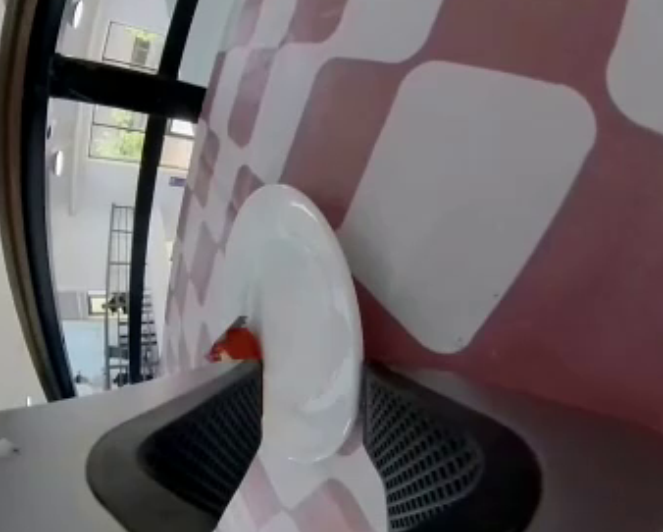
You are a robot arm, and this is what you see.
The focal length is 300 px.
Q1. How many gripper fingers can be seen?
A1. Two.

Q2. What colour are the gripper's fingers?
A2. The gripper's fingers are black.

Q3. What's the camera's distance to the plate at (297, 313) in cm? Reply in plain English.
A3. The plate at (297, 313) is at a depth of 13.8 cm.

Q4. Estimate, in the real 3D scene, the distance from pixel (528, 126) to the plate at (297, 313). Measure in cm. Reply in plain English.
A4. Straight-line distance, pixel (528, 126) to the plate at (297, 313): 11.6 cm.

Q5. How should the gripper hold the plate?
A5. Grip it firmly but gently by its rim, since it looks smooth and could slip or break.

